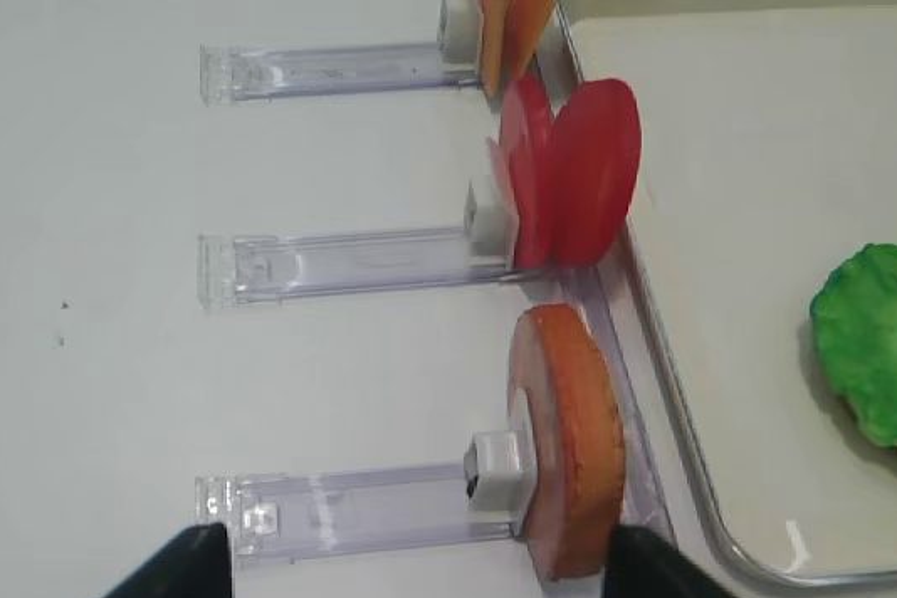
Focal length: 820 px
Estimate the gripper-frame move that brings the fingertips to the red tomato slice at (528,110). Right by 5.0 centimeters; up by 4.4 centimeters; forward by 25.2 centimeters.
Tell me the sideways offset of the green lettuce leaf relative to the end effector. Right by 20.5 centimeters.
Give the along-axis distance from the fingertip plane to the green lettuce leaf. 24.1 centimeters.
